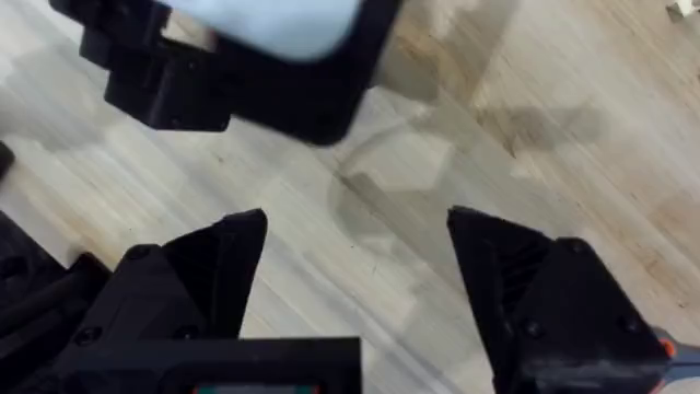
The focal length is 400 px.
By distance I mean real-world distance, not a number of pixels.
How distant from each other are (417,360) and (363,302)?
0.089m

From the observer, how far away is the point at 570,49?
36.2cm

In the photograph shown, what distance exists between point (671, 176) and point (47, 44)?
64.1cm

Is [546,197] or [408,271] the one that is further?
[408,271]

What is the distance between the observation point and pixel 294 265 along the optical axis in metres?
0.440

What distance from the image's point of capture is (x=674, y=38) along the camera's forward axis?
349 mm

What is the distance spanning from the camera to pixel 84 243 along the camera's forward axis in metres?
0.470

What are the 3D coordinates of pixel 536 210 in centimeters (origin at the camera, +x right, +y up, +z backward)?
(17.9, -1.9, -39.4)

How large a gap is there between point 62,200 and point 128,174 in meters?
0.093

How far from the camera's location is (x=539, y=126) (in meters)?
0.378

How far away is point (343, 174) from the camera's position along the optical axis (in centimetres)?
41.2

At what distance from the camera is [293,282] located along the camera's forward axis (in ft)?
1.459

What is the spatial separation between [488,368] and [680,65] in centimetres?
34.5

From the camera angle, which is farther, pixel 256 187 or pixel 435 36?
pixel 256 187

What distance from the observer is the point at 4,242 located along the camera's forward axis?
48.7 cm

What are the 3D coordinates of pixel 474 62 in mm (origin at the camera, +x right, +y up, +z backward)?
(112, 120, -374)

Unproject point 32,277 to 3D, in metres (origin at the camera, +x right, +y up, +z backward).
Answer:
(-0.395, -0.106, -0.490)

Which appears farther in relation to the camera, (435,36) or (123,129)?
(123,129)

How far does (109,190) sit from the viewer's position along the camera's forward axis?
45.2 cm

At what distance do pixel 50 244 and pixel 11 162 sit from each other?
10.3 centimetres

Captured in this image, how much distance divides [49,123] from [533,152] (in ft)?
1.693
